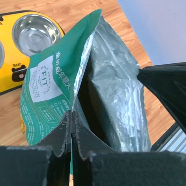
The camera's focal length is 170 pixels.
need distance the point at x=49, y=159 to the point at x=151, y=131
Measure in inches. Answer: Approx. 26.4 inches
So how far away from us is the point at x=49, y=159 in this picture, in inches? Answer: Approx. 1.3 inches
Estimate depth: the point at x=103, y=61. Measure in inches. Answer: Approx. 6.6 inches
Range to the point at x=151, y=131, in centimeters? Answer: Approx. 65.4 centimeters
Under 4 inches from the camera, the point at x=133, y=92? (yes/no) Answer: No
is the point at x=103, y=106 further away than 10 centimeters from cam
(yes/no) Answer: Yes
